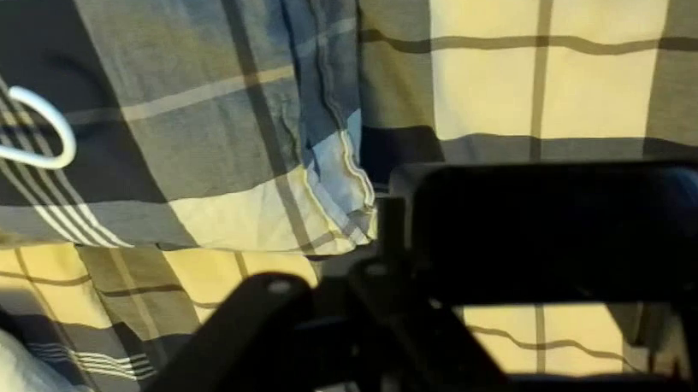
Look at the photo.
Question: Say the depth of the spot at pixel (121, 18).
Answer: About 348 millimetres.

Question: How far away does the spot at (570, 233) sit from the point where this was shot?
Answer: About 113 millimetres.

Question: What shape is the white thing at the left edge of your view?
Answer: It is curved like a hook.

Question: From this vantage point, how far off is the spot at pixel (316, 216)?
Answer: About 468 millimetres.

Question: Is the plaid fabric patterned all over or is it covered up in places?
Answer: Partly covered by dark gripper parts

Question: What's the range from the camera to the spot at pixel (362, 208)?
Answer: About 487 millimetres.

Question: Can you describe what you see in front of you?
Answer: Plaid fabric in blue, grey and pale yellow fills the view, with a curved white piece at the left and a dark gripper in the foreground.

